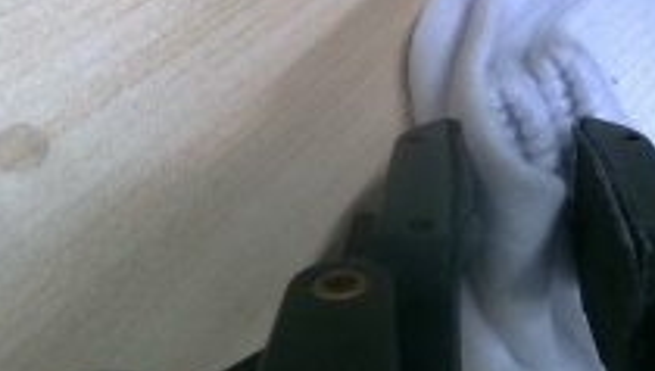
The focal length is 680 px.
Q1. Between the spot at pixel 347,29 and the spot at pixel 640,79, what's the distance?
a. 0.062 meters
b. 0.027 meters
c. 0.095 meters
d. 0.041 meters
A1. a

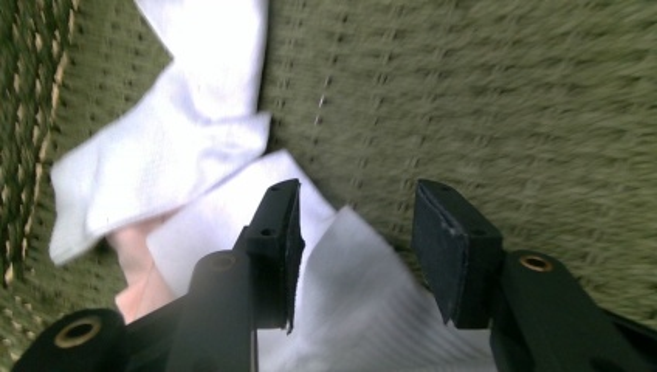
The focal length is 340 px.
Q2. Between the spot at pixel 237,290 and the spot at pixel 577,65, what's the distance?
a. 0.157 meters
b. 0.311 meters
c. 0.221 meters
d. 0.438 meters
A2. a

